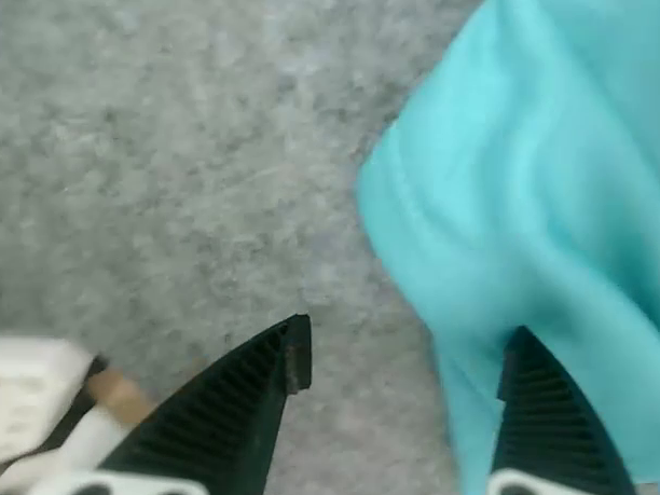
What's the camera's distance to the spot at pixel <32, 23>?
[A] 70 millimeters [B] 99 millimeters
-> B
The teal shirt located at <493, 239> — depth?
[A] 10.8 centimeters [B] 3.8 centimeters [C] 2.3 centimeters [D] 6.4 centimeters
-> A
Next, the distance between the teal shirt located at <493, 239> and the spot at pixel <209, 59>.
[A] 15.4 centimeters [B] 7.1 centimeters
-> B
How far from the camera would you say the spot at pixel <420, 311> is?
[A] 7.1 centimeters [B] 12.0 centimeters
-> B
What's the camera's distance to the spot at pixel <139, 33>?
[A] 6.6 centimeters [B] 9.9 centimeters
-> B
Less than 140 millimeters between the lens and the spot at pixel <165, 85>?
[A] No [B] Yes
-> B
